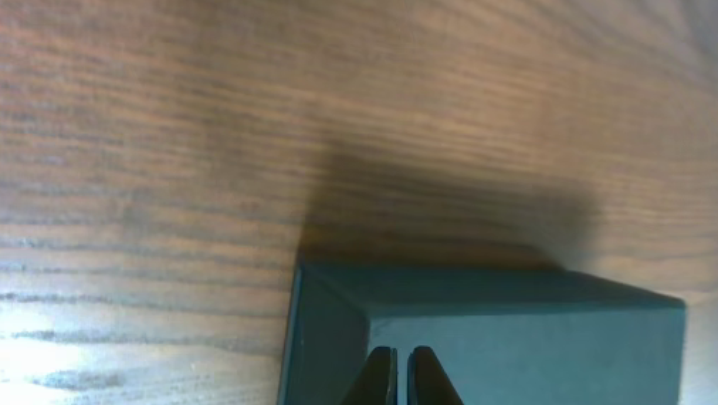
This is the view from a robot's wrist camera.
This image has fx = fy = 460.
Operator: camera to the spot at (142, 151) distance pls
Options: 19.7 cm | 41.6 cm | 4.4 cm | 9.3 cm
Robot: 19.7 cm
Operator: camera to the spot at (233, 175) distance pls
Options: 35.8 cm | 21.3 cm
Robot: 21.3 cm
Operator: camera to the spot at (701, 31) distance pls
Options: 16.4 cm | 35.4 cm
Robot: 35.4 cm
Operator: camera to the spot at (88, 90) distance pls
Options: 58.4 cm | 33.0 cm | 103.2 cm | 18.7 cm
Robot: 18.7 cm
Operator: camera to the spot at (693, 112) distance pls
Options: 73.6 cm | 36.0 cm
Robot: 36.0 cm
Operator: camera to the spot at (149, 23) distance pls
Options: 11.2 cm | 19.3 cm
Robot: 19.3 cm
